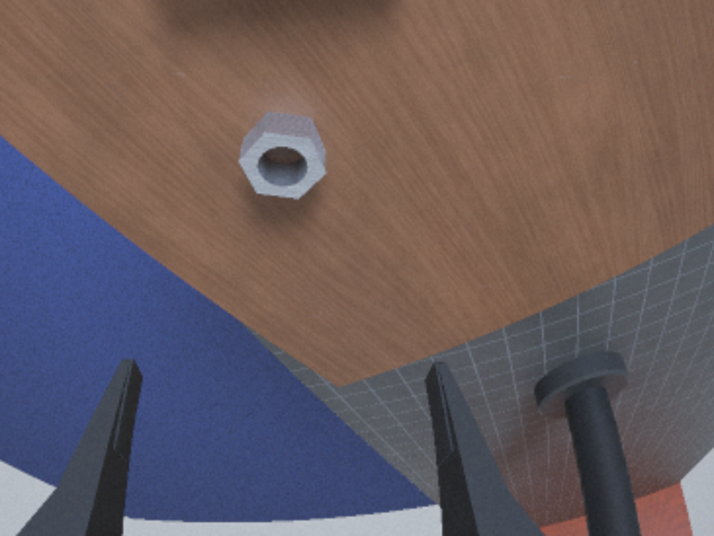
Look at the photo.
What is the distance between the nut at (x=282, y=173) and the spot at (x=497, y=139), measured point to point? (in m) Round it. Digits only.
0.1
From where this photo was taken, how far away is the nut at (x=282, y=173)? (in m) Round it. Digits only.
0.2
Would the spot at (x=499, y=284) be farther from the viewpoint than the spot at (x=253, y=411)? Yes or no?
no
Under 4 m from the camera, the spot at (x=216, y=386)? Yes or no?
yes
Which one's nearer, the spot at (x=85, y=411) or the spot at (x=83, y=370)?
spot at (x=83, y=370)
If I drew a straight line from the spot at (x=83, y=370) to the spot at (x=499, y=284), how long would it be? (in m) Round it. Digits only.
2.2
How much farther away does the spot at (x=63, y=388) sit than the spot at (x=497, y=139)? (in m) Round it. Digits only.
1.9
